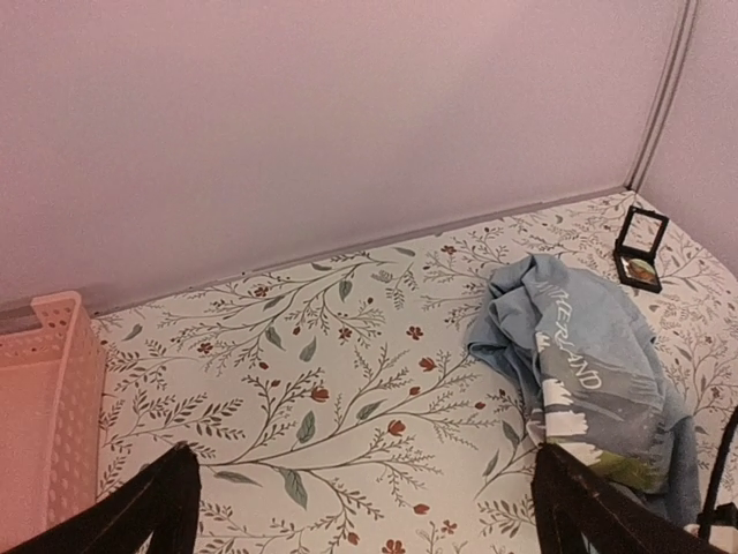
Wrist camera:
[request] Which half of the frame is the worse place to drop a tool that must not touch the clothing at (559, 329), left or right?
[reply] Right
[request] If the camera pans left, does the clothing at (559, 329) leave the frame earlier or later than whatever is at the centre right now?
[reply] Earlier
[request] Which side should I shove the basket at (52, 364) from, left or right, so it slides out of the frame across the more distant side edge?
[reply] Left
